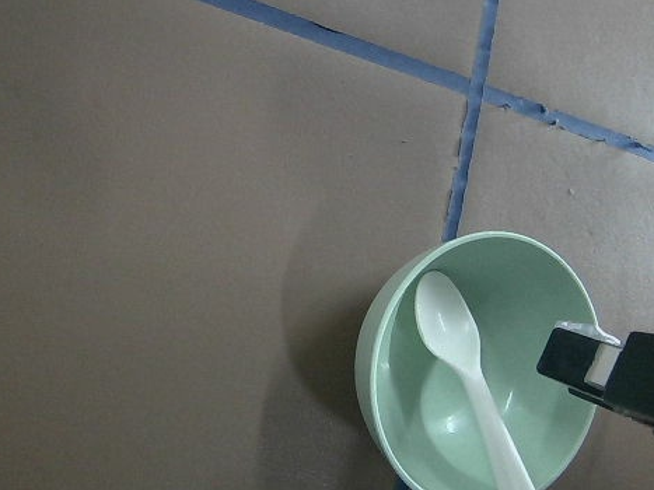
Q1. Not the pixel distance, the real one: how far is the point at column 147, row 248 from the point at column 406, row 181? (in mm) Use a full sentence.
A1. As the crow flies, the point at column 147, row 248 to the point at column 406, row 181 is 144 mm.

Q2. From the camera, how far is the point at column 144, row 102? (in mm) Use a full sentence.
A2. The point at column 144, row 102 lies at roughly 303 mm from the camera.

Q3. In this picture, how far from the camera is the point at column 570, row 44? (in mm) Use a full sentence.
A3. The depth at the point at column 570, row 44 is 403 mm.

Q4. Estimate the real-world distance between the point at column 531, row 32 and the point at column 570, row 44. (in mm) Use a full sentence.
A4. The estimated distance from the point at column 570, row 44 to the point at column 531, row 32 is 30 mm.

Q5. How far into the scene is the point at column 531, row 32, counting from the camera? (in mm) Use a full sentence.
A5. The point at column 531, row 32 lies at roughly 391 mm from the camera.

Q6. depth from camera for the point at column 406, row 181
(in mm) Use a full sentence.
A6. From the viewpoint of this photo, the point at column 406, row 181 is 359 mm away.

Q7. Which one's further back, the point at column 401, row 326 or the point at column 147, row 248? Use a full sentence.
A7. Of the point at column 401, row 326 and the point at column 147, row 248, the camera is farther from the point at column 401, row 326.

Q8. Find the depth of the point at column 16, row 489. (in mm) Use a full sentence.
A8. From the lens, the point at column 16, row 489 is about 281 mm away.

